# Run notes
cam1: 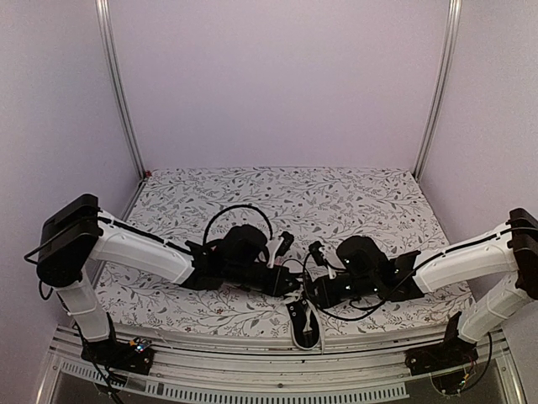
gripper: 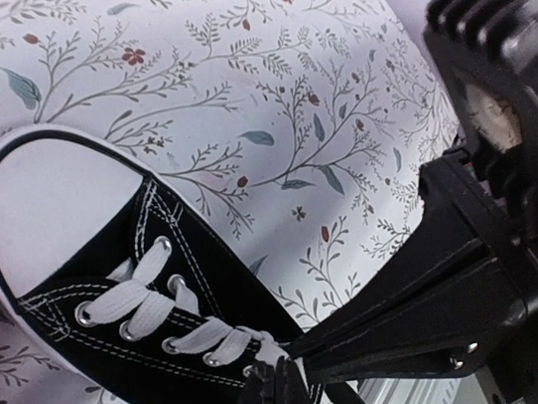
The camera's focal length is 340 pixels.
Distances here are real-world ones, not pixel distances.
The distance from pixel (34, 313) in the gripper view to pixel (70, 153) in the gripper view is 5.9 cm.
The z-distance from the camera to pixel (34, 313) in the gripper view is 9.2 cm.
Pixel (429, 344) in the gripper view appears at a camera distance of 8.6 cm.
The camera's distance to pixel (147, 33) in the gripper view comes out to 18.4 cm.
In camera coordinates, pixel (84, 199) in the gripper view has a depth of 11.0 cm.
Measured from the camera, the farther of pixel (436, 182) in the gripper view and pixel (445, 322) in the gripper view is pixel (436, 182) in the gripper view.
